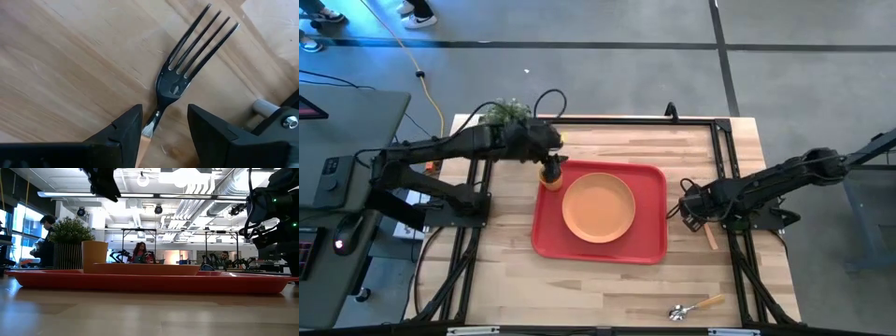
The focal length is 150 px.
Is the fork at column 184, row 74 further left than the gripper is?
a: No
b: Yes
a
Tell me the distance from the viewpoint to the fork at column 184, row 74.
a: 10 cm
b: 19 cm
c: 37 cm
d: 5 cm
a
